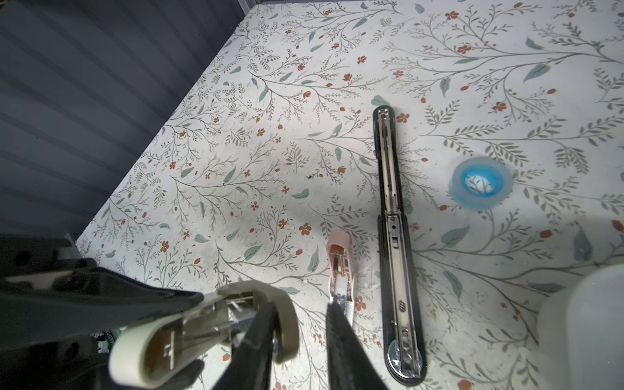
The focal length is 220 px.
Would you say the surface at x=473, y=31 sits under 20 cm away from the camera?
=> No
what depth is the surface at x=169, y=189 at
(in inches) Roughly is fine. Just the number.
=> 17
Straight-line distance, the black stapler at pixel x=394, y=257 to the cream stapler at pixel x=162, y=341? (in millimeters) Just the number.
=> 203
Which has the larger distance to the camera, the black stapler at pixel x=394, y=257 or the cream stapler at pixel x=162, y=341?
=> black stapler
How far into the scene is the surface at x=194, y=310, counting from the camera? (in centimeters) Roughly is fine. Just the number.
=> 10
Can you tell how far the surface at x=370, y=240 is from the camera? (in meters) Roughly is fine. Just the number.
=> 0.26
